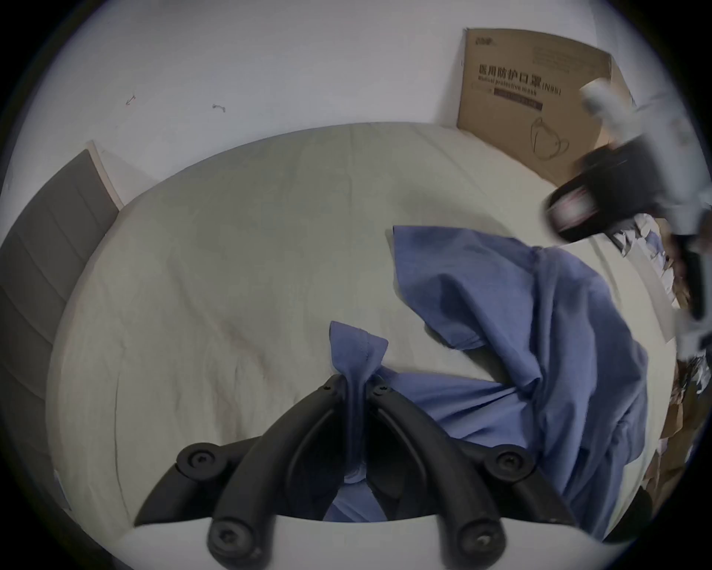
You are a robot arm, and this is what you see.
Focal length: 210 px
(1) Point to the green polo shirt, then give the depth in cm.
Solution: not in frame
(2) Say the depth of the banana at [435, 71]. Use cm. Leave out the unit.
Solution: not in this picture
(3) Let me check the distance from the surface at [254, 396] to the surface at [313, 386]. Use cm. Leave out the unit.
Solution: 4
(4) How much deeper does the surface at [317, 278] sit in the image than the blue shirt at [520, 346]? Use cm. Leave out the unit.
Solution: 6
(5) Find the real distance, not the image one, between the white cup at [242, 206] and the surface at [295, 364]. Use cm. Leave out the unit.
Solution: no white cup in this image
(6) Work out how far the surface at [339, 318] is from the camera's viewpoint. Use cm. Leave out the unit.
Solution: 16
